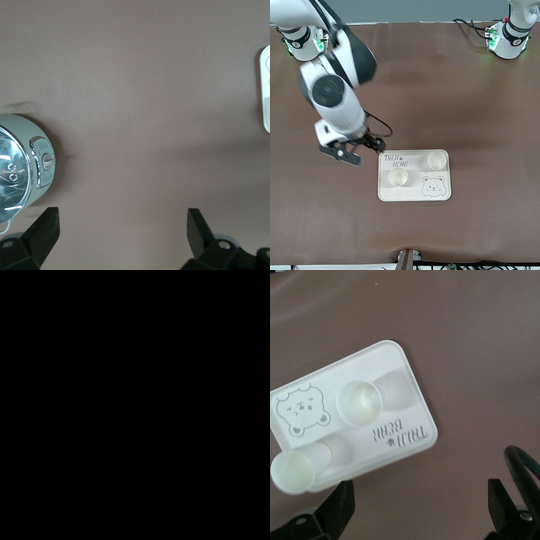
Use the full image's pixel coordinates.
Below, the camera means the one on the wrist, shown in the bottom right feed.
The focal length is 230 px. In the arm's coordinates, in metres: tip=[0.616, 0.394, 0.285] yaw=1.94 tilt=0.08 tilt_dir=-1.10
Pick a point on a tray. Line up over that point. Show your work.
Tray: pixel (405, 369)
Going straight down, the gripper lands at: (439, 413)
Gap right in the picture ≈ -0.063 m
Gap up in the picture ≈ 0.083 m
Picture right, in the arm's axes = (cos(yaw), sin(yaw)) = (cos(1.94), sin(1.94)) = (-0.361, 0.933)
Picture up, in the arm's axes = (-sin(yaw), cos(yaw)) = (-0.933, -0.361)
Move = gap right × picture right + gap up × picture up = -0.063 × (-0.361, 0.933) + 0.083 × (-0.933, -0.361) = (-0.055, -0.089) m
Goal = tip + move = (0.616, 0.394) + (-0.055, -0.089) = (0.561, 0.305) m
Distance to move = √((-0.055)² + (-0.089)²) = 0.105 m
Lined up already (within 0.02 m)? 0.105 ≥ 0.02, so no
